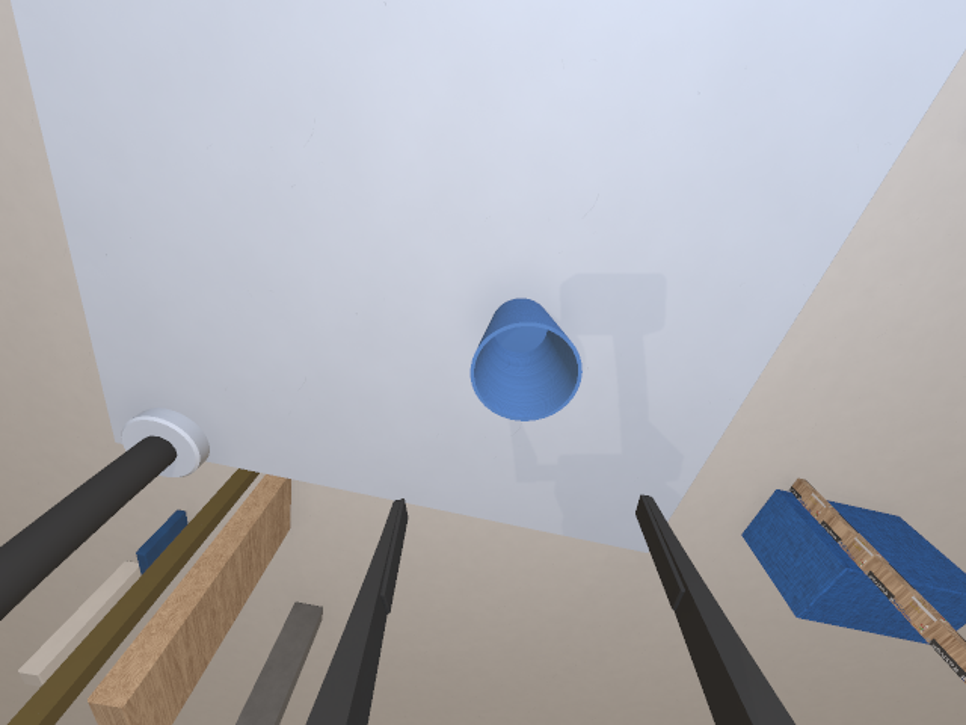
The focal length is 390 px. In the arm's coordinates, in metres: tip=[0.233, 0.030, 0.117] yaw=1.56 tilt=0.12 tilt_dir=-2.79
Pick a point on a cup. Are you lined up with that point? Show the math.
Cup: pixel (526, 363)
Going straight down, the gripper lands at: (511, 323)
Gap right in the picture ~ 0.016 m
Gap up in the picture ~ -0.065 m
Picture right, in the arm's axes = (cos(yaw), sin(yaw)) = (cos(1.56), sin(1.56)) = (0.011, 1.000)
Picture up, in the arm's axes = (-sin(yaw), cos(yaw)) = (-1.000, 0.011)
Move = gap right * picture right + gap up * picture up = 0.016 * (0.011, 1.000) + (-0.065) * (-1.000, 0.011) = (0.065, 0.015) m
New position = tip + move = (0.233, 0.030) + (0.065, 0.015) = (0.298, 0.045) m
Distance to move = sqrt(0.065**2 + 0.015**2) = 0.067 m
Lined up (within 0.02 m)? 0.067 >= 0.02, so no
